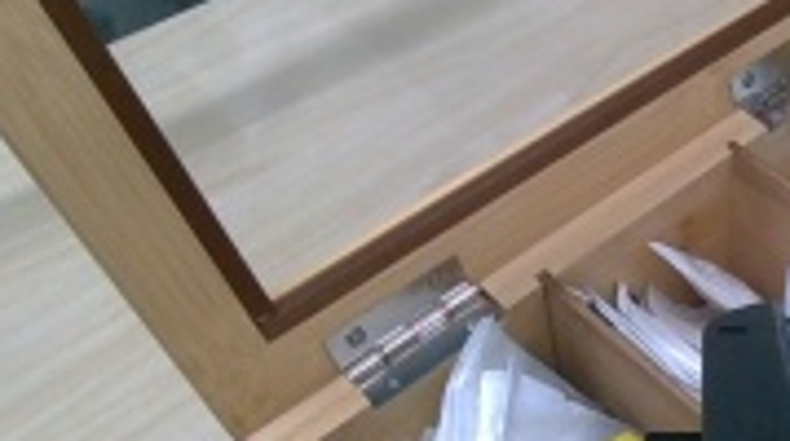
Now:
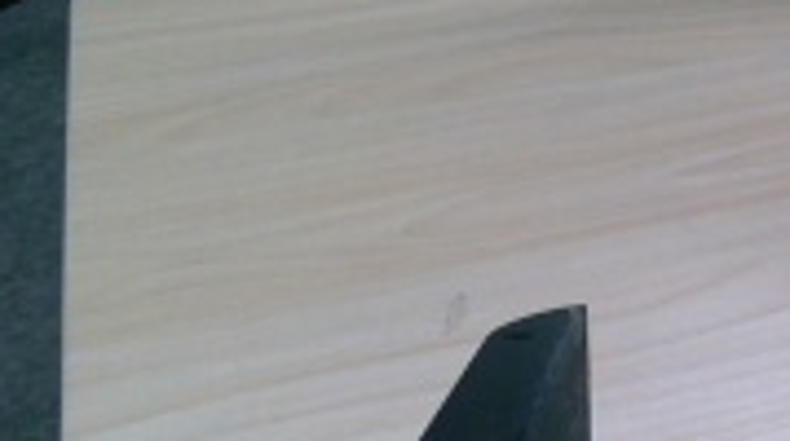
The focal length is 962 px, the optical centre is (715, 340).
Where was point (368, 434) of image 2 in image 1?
out of view
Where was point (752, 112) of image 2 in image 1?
[38, 372]
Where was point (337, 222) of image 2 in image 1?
out of view
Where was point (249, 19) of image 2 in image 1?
out of view
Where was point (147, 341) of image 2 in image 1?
out of view
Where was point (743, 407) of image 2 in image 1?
out of view
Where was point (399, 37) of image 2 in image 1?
out of view
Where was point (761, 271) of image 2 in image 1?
out of view
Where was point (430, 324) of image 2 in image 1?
out of view
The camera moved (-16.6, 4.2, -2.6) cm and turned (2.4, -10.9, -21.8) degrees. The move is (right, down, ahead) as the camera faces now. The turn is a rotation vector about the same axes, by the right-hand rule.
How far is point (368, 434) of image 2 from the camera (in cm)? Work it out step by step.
Match in image 1: out of view, so can't triangulate
Depth by eye ≈ 27.4 cm
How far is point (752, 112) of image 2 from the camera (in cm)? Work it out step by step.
Match in image 1: (38, 372)
Lens distortion: too large to triangulate
Depth by eye ≈ 37.7 cm
